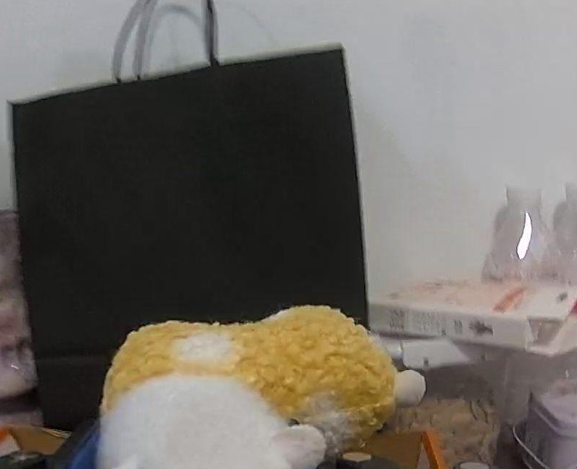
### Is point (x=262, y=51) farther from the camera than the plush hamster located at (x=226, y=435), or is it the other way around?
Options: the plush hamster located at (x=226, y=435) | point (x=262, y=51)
point (x=262, y=51)

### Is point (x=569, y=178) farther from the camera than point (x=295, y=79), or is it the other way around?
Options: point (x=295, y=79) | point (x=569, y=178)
point (x=569, y=178)

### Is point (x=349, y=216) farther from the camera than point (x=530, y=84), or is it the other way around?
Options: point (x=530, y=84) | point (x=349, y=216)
point (x=530, y=84)

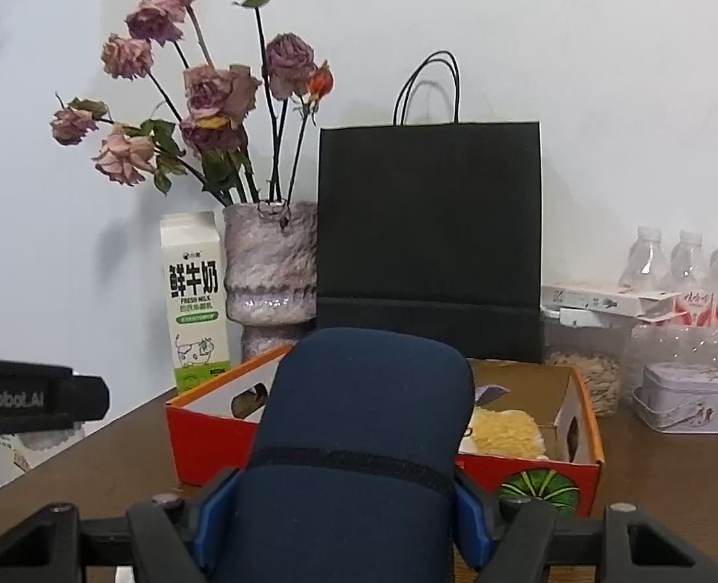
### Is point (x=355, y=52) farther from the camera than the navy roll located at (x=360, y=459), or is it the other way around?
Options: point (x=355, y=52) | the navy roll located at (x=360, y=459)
point (x=355, y=52)

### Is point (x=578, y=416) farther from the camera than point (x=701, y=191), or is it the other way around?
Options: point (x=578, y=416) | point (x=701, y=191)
point (x=701, y=191)

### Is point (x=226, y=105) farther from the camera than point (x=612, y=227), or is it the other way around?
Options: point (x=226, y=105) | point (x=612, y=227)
point (x=612, y=227)

